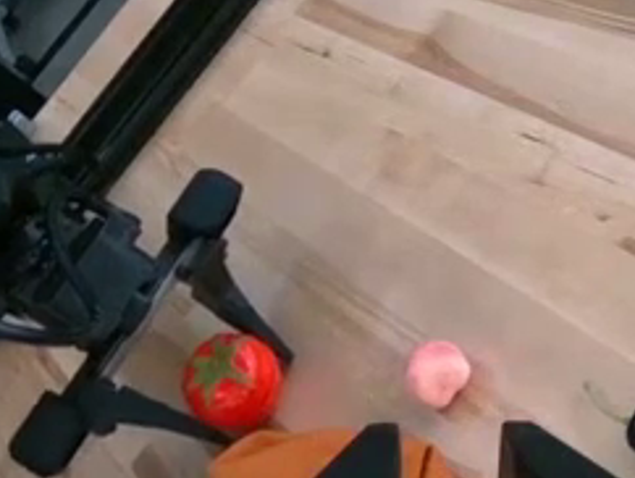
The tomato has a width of 0.055 meters.
